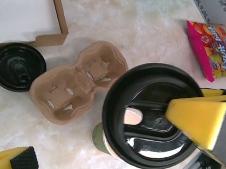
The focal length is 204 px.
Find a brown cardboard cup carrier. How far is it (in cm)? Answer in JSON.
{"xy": [79, 80], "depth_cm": 41.5}
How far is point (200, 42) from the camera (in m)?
0.638
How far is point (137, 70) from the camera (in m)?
0.158
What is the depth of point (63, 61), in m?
0.447
